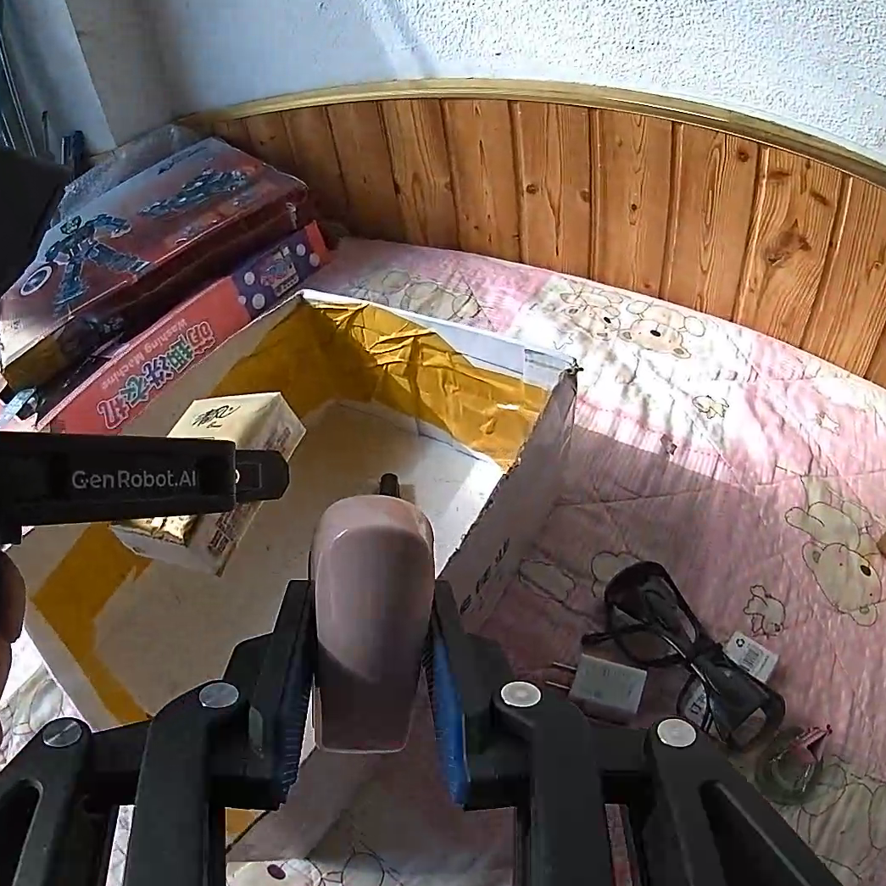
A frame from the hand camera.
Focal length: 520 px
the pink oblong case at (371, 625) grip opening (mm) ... 23
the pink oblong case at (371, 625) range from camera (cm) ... 9.8
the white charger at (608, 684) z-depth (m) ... 0.247
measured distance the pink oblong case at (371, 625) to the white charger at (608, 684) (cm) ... 21.9
